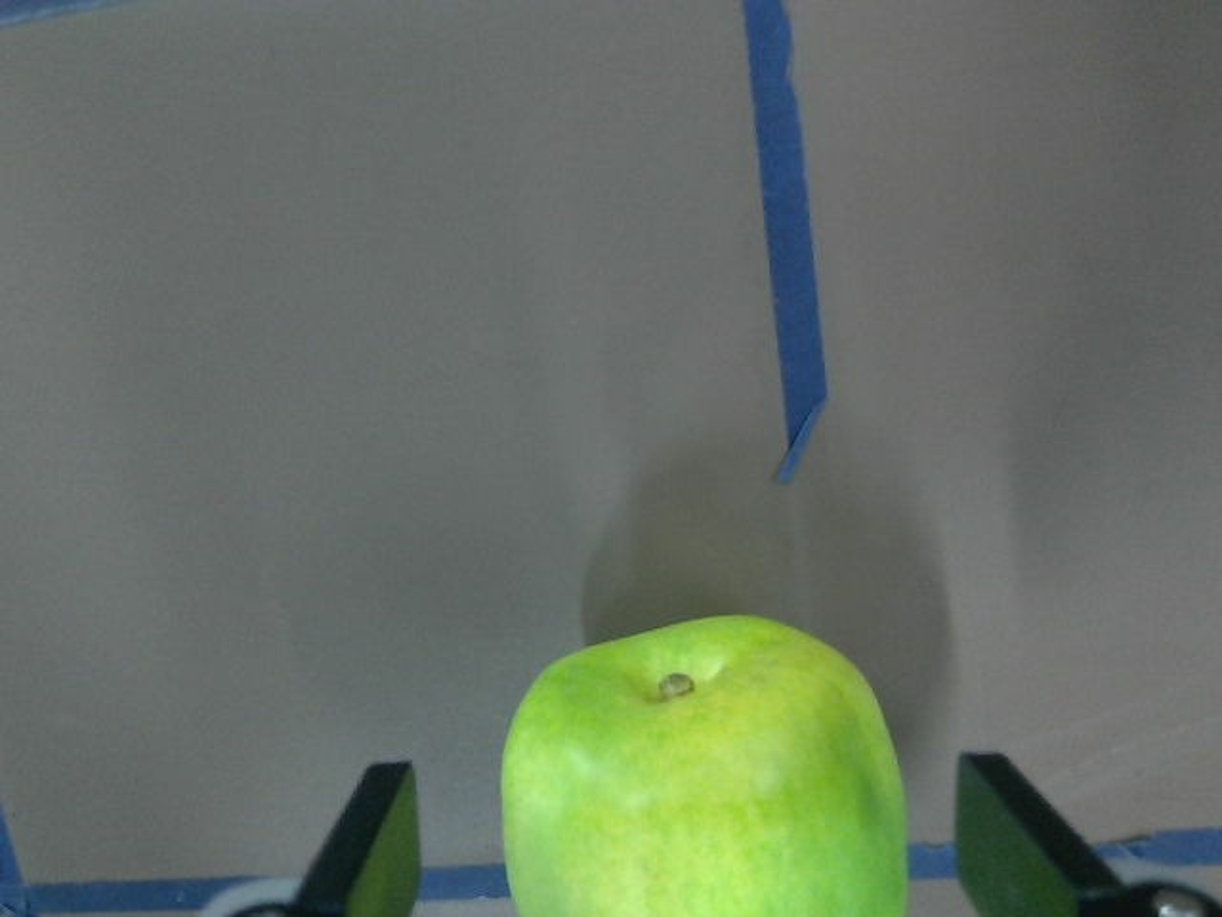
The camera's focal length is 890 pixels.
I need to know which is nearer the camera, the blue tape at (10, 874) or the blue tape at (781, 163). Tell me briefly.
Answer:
That would be the blue tape at (781, 163).
